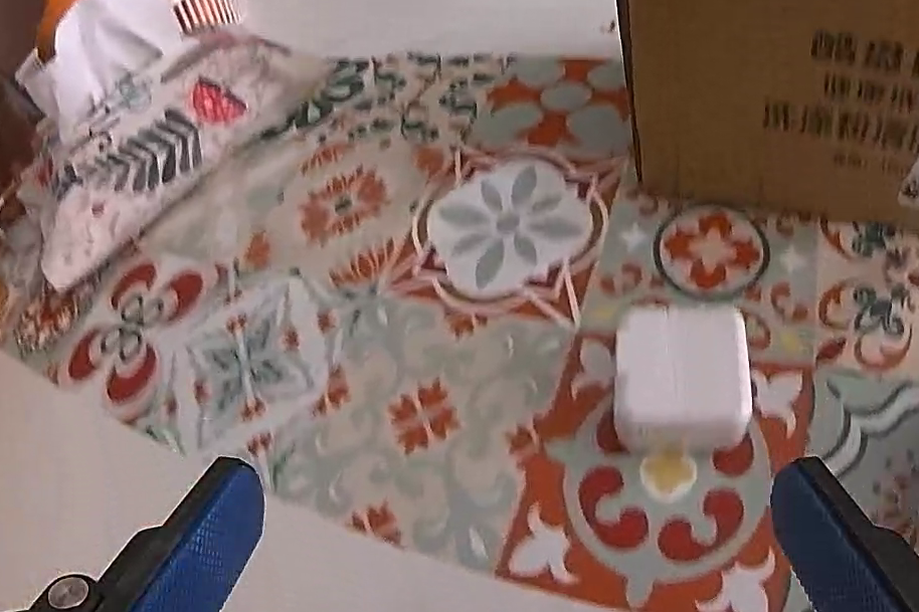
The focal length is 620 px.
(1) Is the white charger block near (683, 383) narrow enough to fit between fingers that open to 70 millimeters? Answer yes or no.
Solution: Yes.
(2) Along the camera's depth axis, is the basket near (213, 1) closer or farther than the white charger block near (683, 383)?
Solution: Farther.
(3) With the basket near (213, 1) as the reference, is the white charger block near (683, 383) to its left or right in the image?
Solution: Right.
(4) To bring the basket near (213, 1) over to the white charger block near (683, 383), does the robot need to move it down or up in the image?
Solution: Down.
